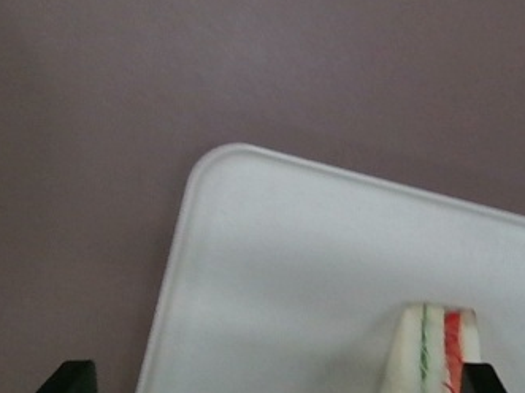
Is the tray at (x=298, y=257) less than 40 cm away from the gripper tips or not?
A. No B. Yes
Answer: B
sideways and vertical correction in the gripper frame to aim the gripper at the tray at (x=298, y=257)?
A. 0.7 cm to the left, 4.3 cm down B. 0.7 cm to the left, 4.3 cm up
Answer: A
